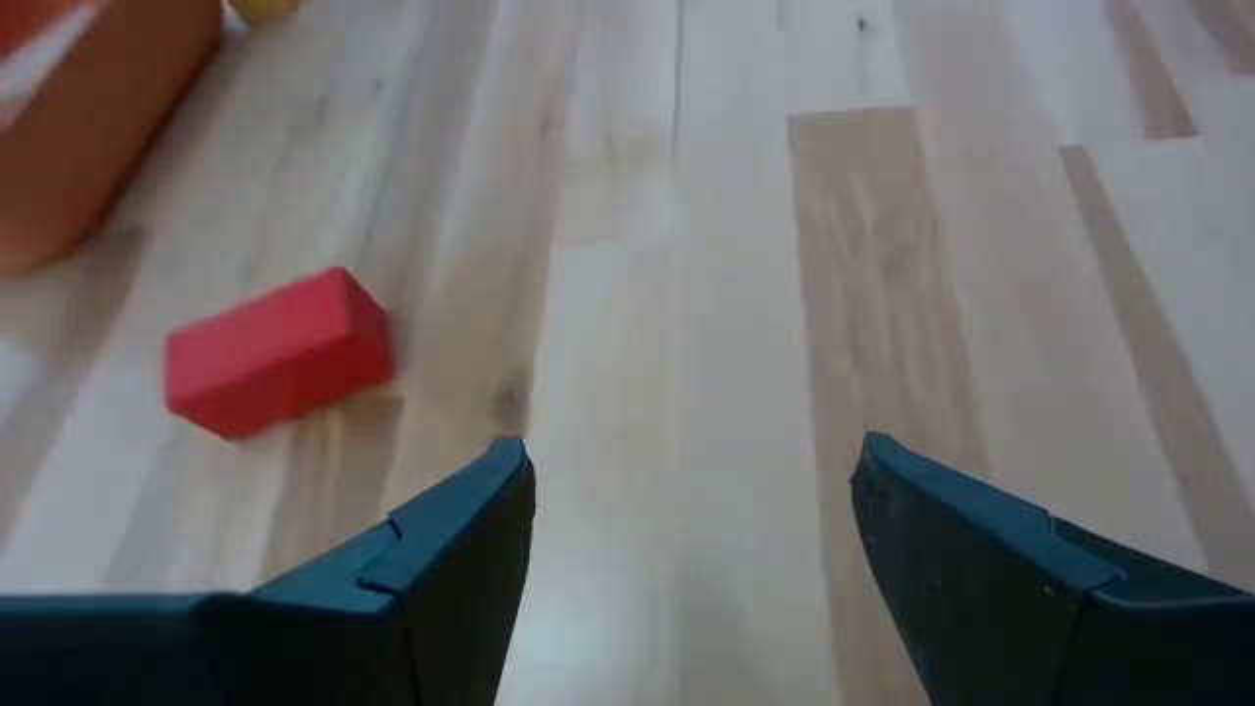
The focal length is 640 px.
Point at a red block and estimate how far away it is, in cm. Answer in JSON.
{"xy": [267, 361], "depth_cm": 19.3}
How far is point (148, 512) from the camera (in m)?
0.207
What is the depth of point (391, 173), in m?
0.266
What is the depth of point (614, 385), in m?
0.204
